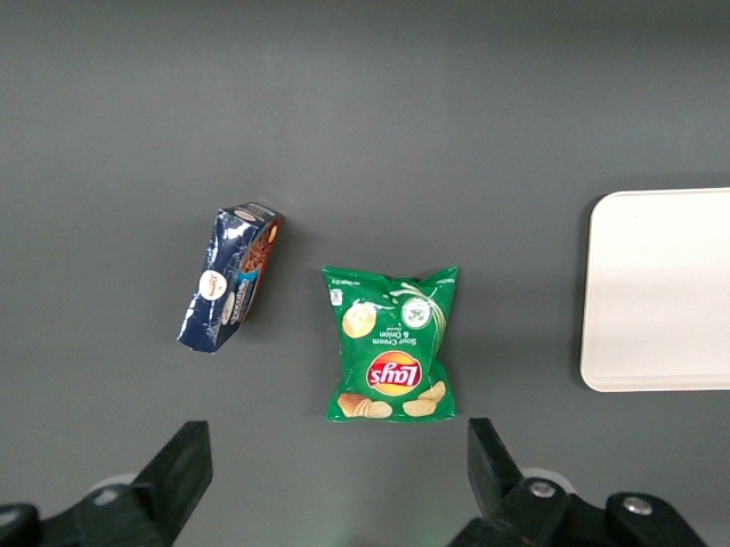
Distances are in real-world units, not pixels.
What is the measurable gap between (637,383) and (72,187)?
0.757 meters

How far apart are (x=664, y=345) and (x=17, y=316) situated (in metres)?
0.839

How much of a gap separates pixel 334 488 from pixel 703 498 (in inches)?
20.50

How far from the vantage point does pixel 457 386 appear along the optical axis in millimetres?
591

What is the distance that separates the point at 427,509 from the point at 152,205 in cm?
55.4

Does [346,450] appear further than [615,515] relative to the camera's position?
Yes

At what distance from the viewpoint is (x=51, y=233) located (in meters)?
0.544

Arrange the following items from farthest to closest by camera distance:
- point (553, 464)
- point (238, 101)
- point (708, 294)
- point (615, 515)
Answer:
point (553, 464) → point (708, 294) → point (238, 101) → point (615, 515)

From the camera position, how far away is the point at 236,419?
0.601 meters

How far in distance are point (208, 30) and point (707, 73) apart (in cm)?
57.2

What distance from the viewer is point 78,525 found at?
9.0cm

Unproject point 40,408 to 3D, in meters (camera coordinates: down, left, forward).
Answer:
(0.175, 0.445, 0.597)

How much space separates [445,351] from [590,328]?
0.613 feet

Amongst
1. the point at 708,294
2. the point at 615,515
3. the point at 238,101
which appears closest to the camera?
the point at 615,515

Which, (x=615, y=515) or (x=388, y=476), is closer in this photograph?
(x=615, y=515)

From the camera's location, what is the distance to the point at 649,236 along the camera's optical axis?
0.540 metres

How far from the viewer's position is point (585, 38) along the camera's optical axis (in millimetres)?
496

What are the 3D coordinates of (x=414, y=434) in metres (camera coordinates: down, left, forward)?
(0.214, -0.064, 0.608)

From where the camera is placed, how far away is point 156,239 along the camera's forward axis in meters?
0.546

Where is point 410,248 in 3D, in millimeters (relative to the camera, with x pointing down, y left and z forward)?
(-38, -52, 550)

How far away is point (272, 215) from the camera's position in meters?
0.514

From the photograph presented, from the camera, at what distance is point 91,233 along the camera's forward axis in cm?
54.4

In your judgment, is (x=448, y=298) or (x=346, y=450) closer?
(x=448, y=298)
